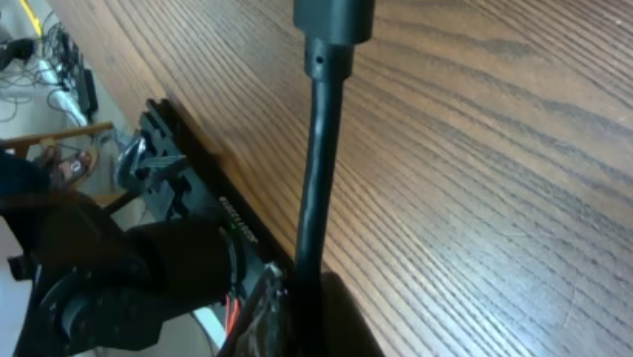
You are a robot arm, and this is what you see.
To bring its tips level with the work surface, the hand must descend 18.0 cm.
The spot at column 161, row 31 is 0.0 cm above the work surface.
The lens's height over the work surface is 25.1 cm.
